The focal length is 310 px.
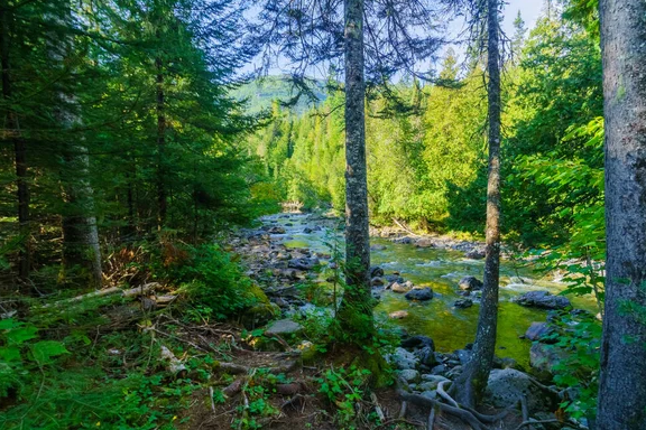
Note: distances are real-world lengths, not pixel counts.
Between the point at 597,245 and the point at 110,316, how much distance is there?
640 centimetres

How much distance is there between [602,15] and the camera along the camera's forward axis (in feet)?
8.29

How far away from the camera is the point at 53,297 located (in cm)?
252

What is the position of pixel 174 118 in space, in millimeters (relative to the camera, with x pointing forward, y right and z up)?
(7462, -3582, 2337)

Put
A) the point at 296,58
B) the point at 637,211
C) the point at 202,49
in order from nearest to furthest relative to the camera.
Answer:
the point at 637,211 < the point at 296,58 < the point at 202,49

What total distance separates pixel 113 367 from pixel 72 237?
268cm

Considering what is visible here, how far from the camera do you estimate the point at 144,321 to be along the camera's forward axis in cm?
454

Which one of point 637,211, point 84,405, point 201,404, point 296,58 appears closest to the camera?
point 84,405

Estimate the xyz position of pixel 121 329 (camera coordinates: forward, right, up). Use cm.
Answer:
(432, -282, -161)

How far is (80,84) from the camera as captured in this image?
10.2 ft

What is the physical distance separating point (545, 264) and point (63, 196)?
20.6 feet

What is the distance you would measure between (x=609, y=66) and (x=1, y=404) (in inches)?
207

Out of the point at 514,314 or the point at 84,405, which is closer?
the point at 84,405

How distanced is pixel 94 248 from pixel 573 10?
9.44 m

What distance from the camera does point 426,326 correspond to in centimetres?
894

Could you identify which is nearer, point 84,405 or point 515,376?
point 84,405

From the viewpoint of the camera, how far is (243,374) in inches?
149

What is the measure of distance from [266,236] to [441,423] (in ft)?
68.5

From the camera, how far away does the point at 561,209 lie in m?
5.86

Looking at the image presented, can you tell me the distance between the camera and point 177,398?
323 centimetres

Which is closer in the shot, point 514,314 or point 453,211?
point 453,211

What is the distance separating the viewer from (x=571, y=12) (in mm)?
5808

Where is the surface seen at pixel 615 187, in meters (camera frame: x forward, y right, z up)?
(2.47, 2.31, 0.22)
